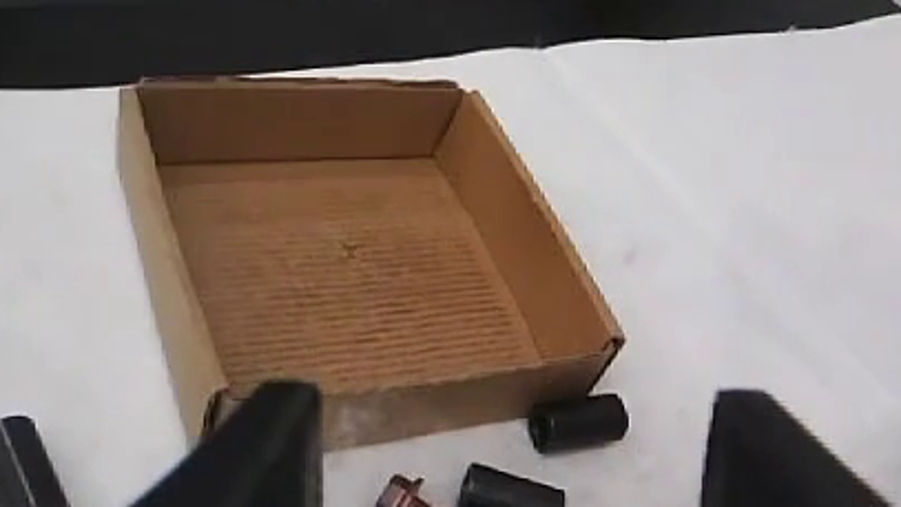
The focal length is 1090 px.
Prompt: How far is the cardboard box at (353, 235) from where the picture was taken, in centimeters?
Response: 45.5

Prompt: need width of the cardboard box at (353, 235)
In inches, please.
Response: 6.2

